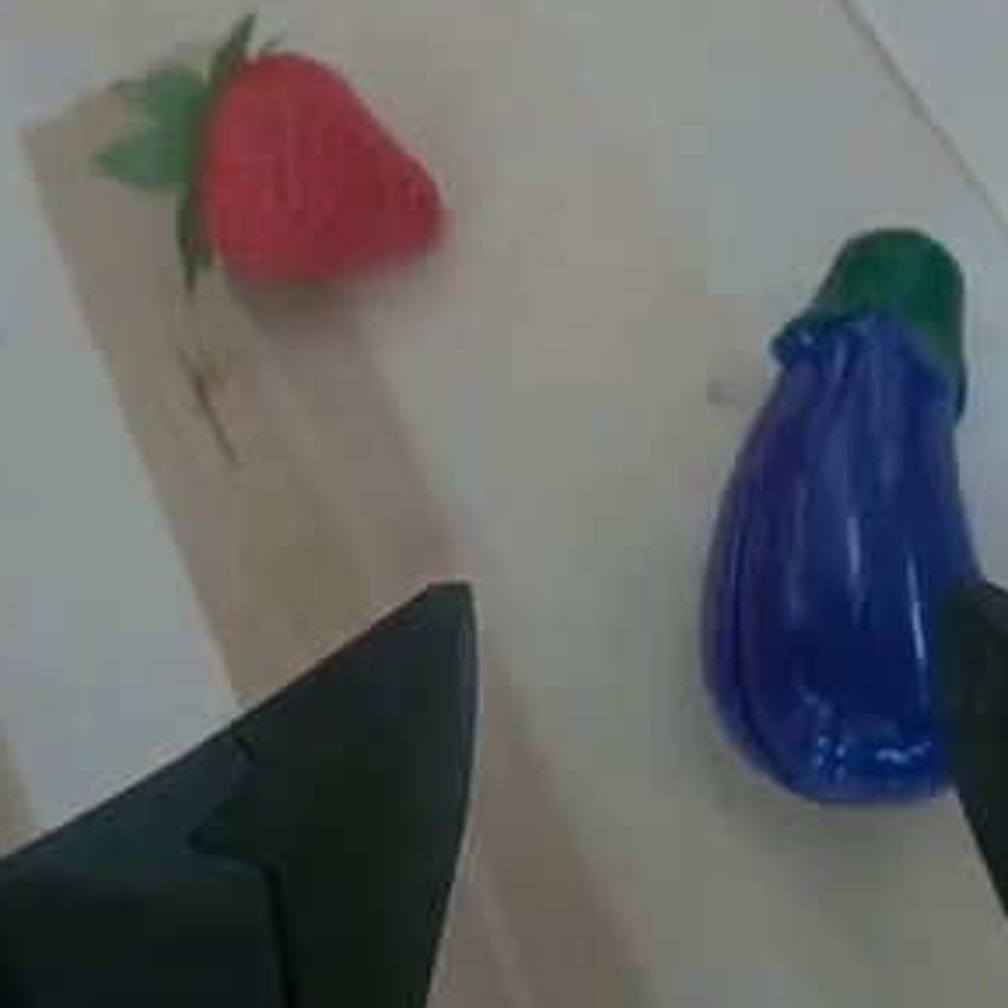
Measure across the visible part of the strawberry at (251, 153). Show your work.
Actual span ~ 3.6 cm
Edges: (188, 67), (339, 273)
Apparent span = sqrt((339 - 188)**2 + (273 - 67)**2) = 255 px
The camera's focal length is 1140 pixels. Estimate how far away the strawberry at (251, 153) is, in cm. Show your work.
Distance = focal length * actual span / apparent span = 1140 * 3.6 / 255 = 16.1 cm
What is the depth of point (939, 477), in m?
0.14
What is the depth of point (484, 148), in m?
0.18
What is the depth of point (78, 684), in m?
0.17
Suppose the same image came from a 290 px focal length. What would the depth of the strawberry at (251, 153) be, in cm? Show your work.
Distance = focal length * actual span / apparent span = 290 * 3.6 / 255 = 4.1 cm
